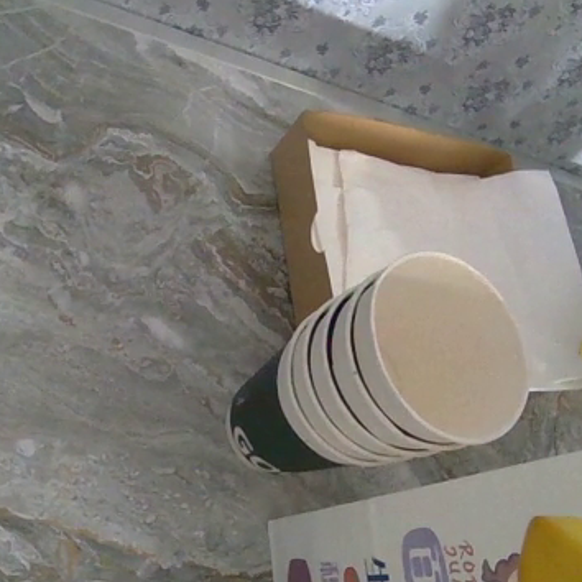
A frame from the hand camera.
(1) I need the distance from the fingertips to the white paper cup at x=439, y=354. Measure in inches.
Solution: Close to 10 inches.
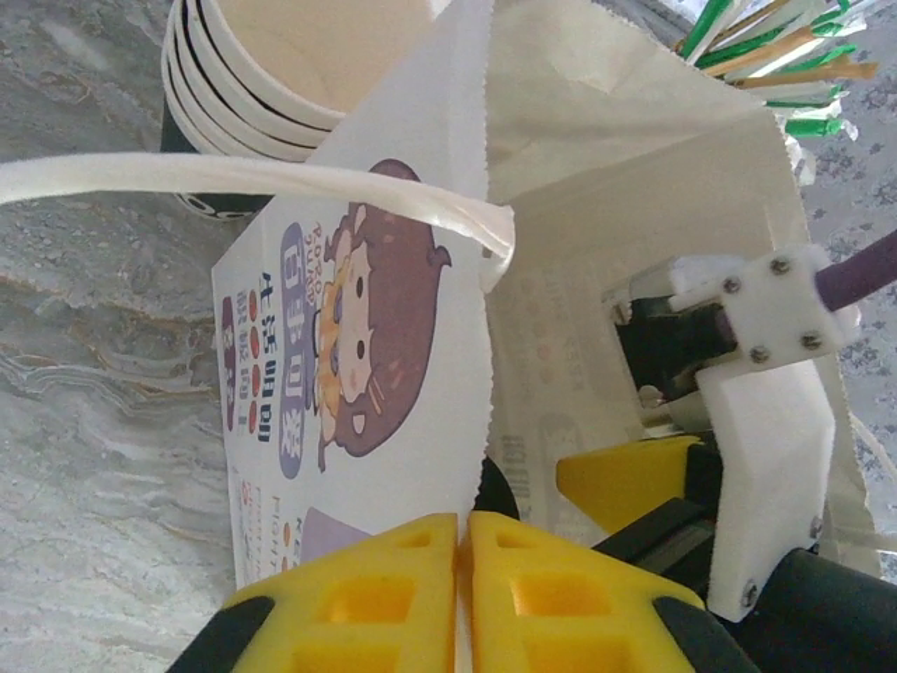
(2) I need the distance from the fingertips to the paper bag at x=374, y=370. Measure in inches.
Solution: Close to 2 inches.
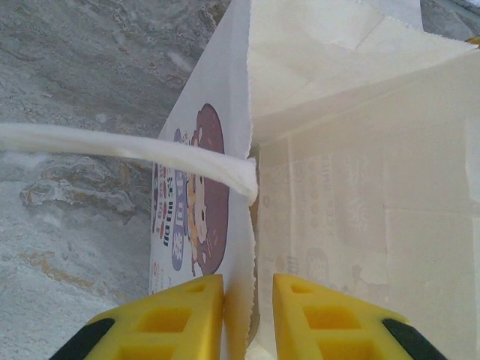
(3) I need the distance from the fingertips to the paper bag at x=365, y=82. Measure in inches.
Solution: Close to 5 inches.
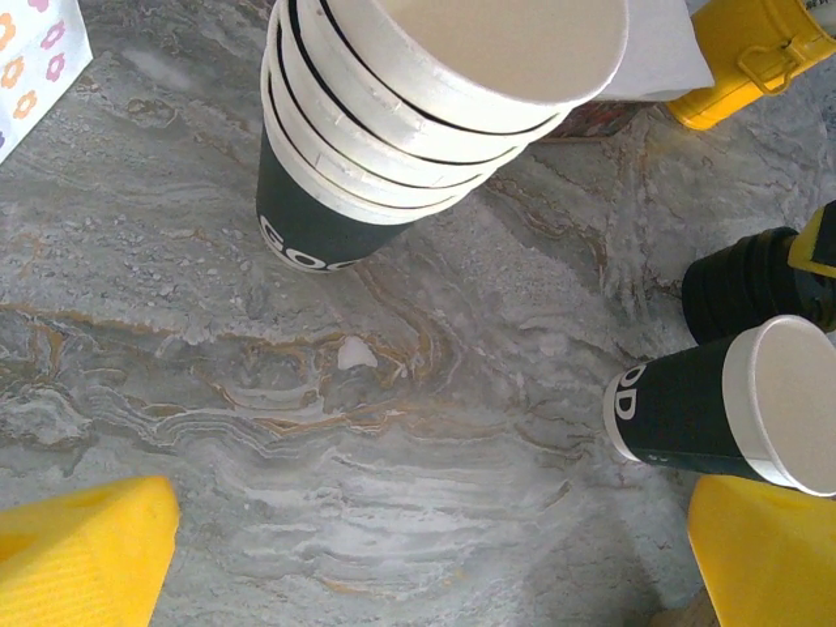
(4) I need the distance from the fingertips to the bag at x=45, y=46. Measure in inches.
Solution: Close to 9 inches.
